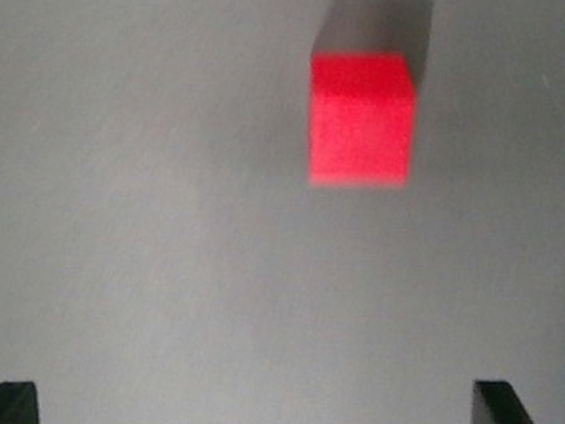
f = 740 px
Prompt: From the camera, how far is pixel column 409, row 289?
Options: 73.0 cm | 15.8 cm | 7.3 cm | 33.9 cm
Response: 33.9 cm

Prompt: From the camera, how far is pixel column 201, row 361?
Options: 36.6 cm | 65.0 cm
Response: 36.6 cm

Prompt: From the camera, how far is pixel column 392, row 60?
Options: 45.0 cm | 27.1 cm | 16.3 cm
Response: 27.1 cm

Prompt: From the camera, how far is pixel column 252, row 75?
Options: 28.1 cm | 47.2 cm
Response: 28.1 cm

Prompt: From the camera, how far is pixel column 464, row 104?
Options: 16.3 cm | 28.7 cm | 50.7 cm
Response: 28.7 cm

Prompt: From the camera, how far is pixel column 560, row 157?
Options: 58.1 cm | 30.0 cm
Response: 30.0 cm

